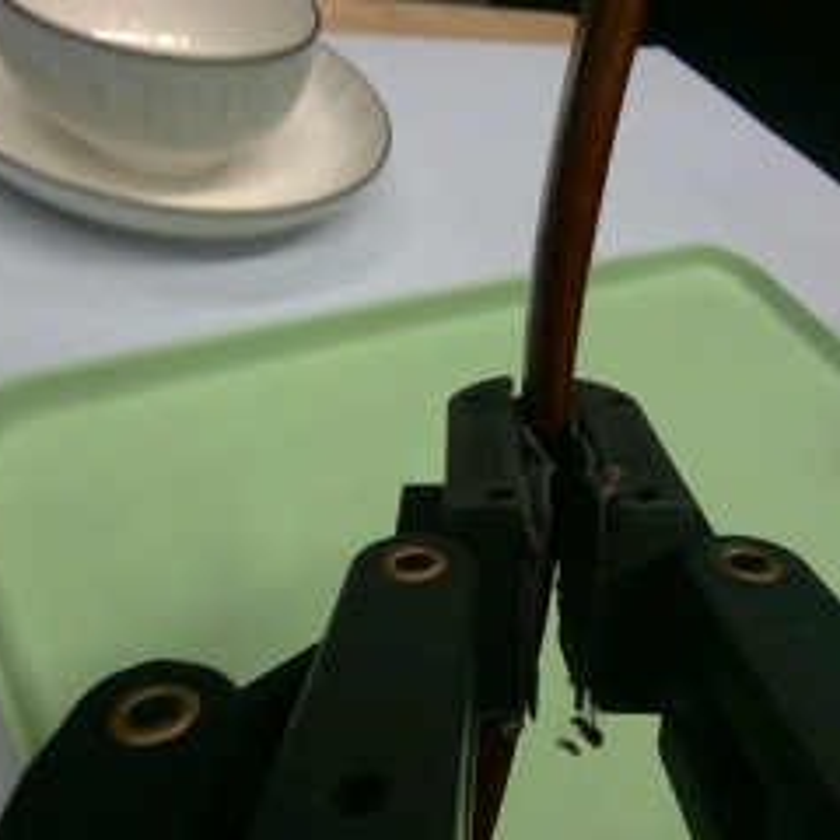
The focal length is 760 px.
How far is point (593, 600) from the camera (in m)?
0.08
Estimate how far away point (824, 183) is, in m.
0.56
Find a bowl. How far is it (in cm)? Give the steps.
Position in the image: (162, 78)
Endpoints: (22, 87), (302, 87)
Size in pixels = 302 − 22 = 280 px
Physical size ≈ 9.3 cm
Depth = focal length × physical size / size in pixels = 760 × 9.3 / 280 = 25.2 cm
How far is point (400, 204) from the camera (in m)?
0.36
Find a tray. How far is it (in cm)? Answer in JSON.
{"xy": [162, 484], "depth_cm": 21.8}
